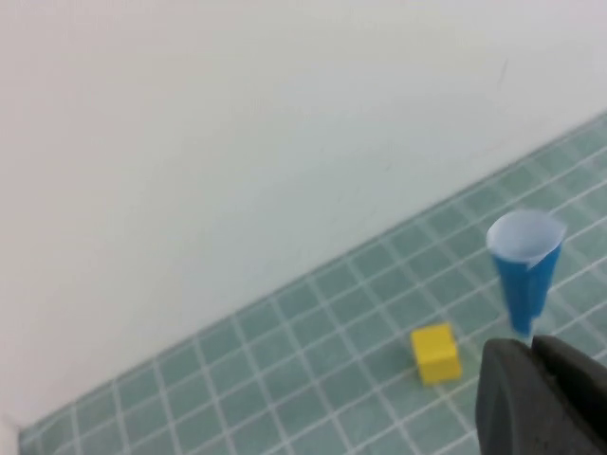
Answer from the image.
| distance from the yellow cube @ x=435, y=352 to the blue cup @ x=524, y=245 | 5 inches. |
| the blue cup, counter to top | 5 inches. |
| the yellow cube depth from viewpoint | 21 inches. |
